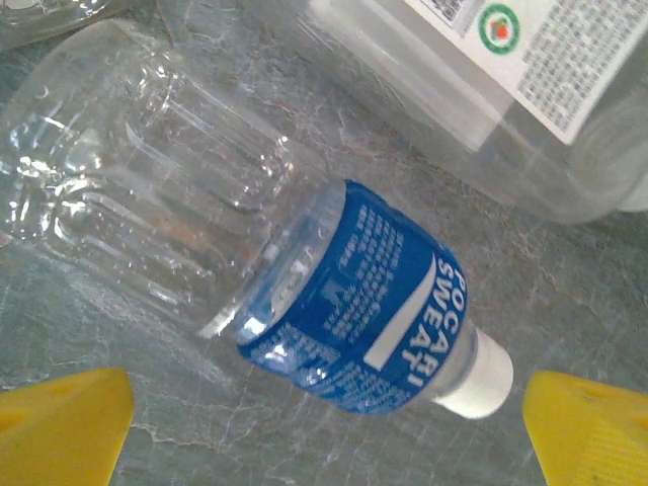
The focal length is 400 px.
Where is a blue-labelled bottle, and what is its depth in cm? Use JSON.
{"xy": [140, 176], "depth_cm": 13.9}
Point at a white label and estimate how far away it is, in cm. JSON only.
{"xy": [554, 53], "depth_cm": 10.7}
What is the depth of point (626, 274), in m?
0.191
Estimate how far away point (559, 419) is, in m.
0.081
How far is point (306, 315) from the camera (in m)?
0.093
